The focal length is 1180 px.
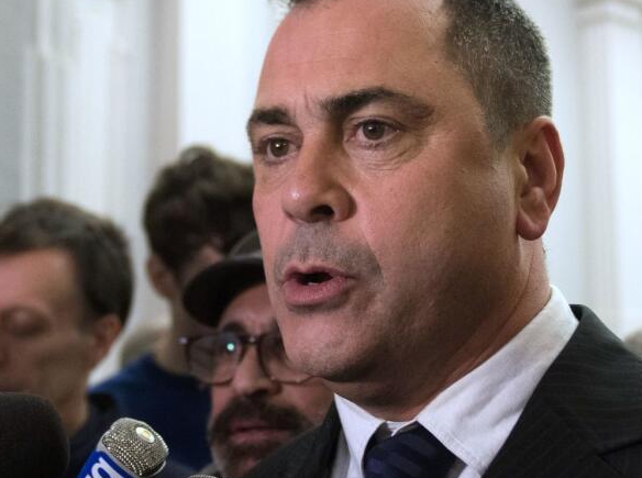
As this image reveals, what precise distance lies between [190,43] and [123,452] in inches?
171

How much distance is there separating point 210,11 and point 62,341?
127 inches

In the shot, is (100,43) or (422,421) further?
(100,43)

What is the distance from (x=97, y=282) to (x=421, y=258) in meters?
1.41

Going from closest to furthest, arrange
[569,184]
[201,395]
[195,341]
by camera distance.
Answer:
1. [195,341]
2. [201,395]
3. [569,184]

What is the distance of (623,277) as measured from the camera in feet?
24.9

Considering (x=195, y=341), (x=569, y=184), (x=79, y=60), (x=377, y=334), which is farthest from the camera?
(x=569, y=184)

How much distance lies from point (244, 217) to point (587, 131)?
18.9 feet

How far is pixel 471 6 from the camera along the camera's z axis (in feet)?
4.25

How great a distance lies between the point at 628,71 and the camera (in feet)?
26.0

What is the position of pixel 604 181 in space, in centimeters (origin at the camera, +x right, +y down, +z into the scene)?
(182, -36, 774)

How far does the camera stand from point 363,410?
1273 millimetres

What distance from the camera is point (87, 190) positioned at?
470 cm

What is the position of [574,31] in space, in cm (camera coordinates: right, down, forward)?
(167, -137, 797)

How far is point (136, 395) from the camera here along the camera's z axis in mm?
2581

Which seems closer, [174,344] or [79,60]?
[174,344]

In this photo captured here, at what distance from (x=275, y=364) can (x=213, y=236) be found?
66 centimetres

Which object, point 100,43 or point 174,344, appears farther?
point 100,43

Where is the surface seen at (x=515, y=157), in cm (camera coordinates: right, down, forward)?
(21, -9, 130)

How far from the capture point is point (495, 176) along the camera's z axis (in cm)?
125

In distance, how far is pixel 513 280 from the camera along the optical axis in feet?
4.16

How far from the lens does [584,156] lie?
7.90 metres

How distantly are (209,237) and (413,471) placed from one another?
1431 mm
